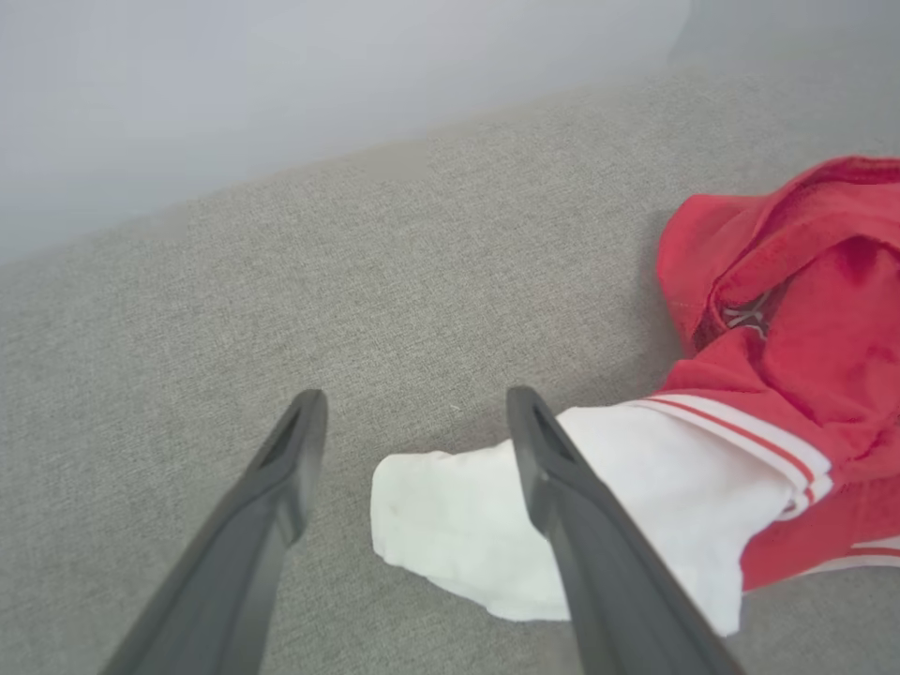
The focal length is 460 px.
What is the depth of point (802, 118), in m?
0.316
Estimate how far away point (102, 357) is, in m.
0.237
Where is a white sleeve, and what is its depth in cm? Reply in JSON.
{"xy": [703, 495], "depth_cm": 13.4}
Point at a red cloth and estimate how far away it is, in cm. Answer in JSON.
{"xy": [845, 279], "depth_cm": 17.7}
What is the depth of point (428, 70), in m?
0.453
